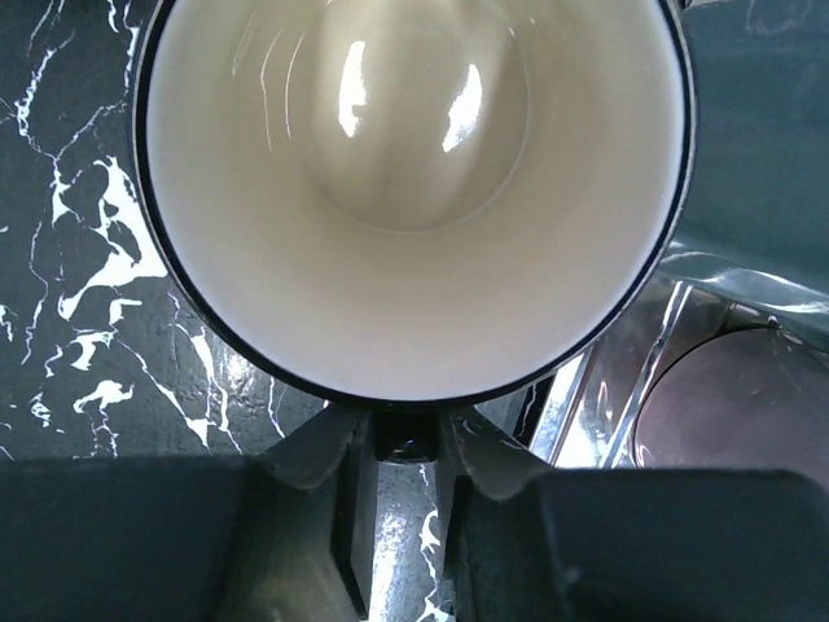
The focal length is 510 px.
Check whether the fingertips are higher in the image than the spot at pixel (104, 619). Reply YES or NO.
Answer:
YES
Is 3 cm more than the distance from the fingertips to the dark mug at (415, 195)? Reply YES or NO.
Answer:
NO
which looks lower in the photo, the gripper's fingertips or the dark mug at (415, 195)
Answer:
the gripper's fingertips
